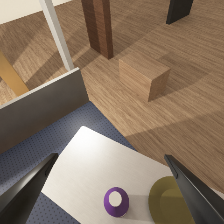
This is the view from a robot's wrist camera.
Determine whether the plate at x=168, y=203 is located at a distance greater than 8 inches from the camera. Write 1 for yes and 0 for no.
1

How far does the camera sit from the bottle at x=116, y=202? Tell me briefly.
About 13.0 inches.

What depth would a depth sensor at the camera report for the surface at x=194, y=80? Tell me briefly.
I'd estimate 68.6 inches.

farther from camera: the surface at x=48, y=82 or the surface at x=186, y=88? Tell me briefly.
The surface at x=186, y=88 is deeper.

